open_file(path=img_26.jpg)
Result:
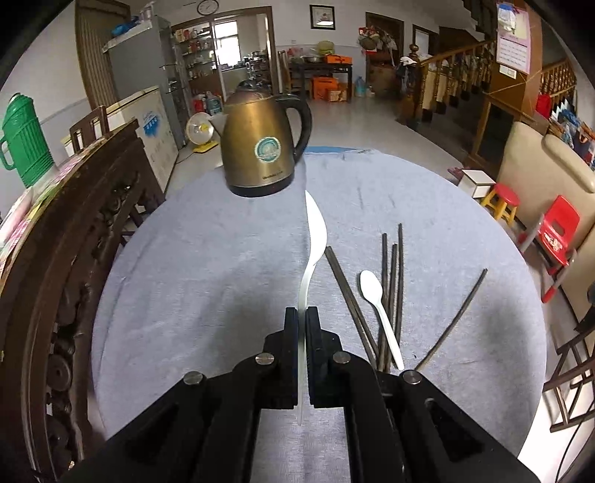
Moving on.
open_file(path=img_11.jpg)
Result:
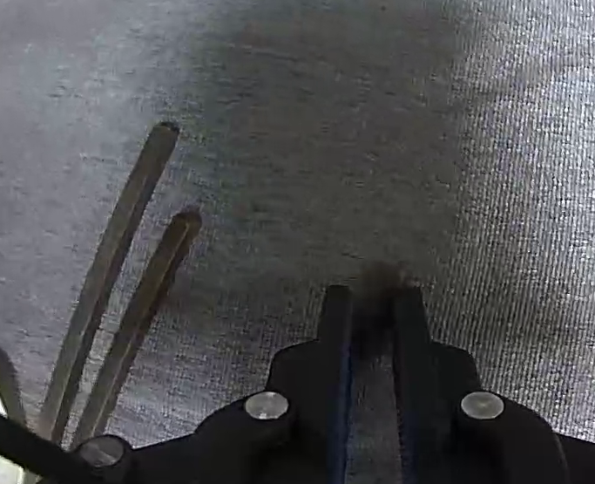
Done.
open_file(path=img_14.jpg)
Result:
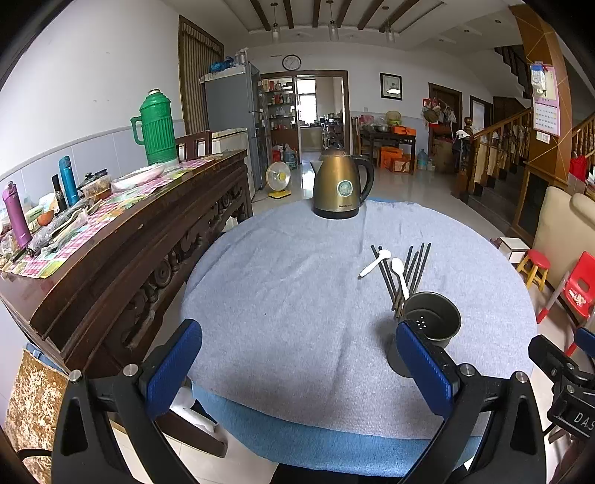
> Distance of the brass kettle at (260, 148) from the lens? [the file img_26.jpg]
Approximately 0.430 m.
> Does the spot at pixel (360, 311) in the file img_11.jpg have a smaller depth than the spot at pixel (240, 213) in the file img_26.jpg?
Yes.
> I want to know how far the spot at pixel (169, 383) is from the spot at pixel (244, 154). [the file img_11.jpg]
Approximately 0.066 m.
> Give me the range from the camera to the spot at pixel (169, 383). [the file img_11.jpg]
Approximately 0.140 m.
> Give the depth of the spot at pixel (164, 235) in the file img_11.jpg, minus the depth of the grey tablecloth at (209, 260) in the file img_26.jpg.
-0.222 m.
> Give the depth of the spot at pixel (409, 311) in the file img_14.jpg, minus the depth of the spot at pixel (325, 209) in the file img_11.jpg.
0.154 m.
